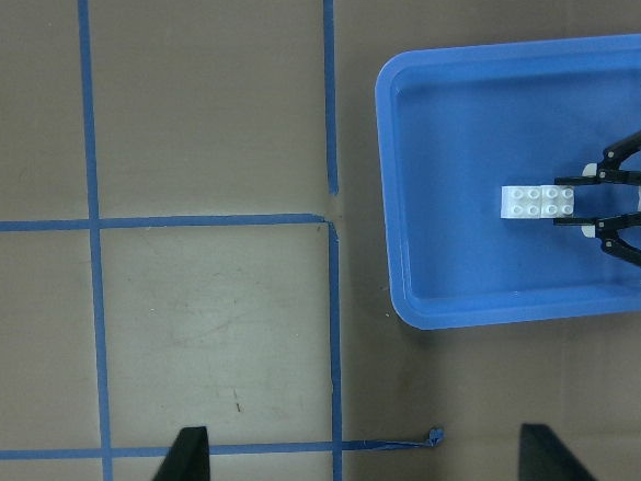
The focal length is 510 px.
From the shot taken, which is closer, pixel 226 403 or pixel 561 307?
pixel 561 307

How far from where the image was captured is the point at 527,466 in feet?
0.451

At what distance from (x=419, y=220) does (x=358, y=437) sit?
9.24 inches

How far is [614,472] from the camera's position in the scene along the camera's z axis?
53.2 cm

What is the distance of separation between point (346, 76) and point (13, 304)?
0.407m

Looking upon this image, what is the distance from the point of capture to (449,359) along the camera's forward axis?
0.524 metres

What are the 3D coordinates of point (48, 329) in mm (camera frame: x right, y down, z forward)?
(-277, 91, 519)

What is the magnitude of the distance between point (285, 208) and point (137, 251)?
0.156 m

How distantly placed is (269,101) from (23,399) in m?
0.395

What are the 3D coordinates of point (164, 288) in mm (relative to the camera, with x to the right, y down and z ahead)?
(-158, 49, 518)

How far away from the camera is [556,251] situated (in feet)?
1.698

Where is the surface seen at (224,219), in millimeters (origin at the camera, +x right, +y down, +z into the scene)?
(-97, -21, 515)

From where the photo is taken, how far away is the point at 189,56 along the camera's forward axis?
1.659 feet

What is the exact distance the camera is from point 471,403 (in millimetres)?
527

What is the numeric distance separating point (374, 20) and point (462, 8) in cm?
8.9

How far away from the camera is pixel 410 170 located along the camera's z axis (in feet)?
1.676

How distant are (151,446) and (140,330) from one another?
123 mm

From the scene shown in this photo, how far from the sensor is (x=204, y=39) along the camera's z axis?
1.656 feet

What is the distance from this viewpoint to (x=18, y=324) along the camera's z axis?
51.9cm
